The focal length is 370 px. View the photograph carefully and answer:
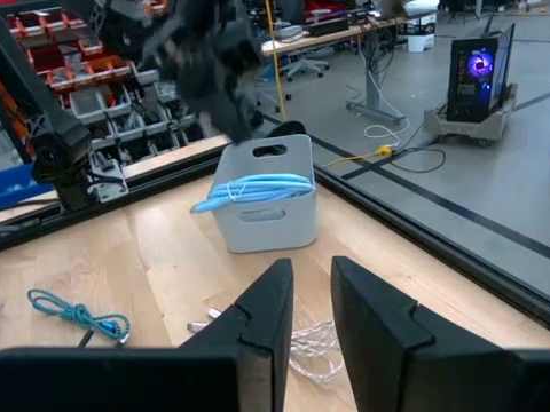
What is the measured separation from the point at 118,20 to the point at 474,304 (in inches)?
20.60

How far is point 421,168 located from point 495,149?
0.545 meters

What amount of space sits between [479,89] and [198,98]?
7.920ft

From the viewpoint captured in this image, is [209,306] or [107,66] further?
[107,66]

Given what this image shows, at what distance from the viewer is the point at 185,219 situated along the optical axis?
1.934 ft

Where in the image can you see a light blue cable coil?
(254, 188)

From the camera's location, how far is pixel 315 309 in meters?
0.391

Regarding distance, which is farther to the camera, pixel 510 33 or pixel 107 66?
pixel 510 33

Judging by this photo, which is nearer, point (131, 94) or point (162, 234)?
point (162, 234)

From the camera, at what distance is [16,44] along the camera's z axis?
0.520 meters

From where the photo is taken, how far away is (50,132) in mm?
540

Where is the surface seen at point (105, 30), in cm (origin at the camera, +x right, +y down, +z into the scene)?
(-21.4, -22.3, 46.4)

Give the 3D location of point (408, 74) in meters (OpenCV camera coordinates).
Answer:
(1.457, -1.433, 4.022)

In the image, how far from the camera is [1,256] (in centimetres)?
57.8

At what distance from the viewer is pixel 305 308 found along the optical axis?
1.295 ft

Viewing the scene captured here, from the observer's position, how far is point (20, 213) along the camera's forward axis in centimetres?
67.2

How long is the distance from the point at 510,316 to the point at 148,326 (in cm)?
37.0

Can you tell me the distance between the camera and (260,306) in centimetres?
7.2
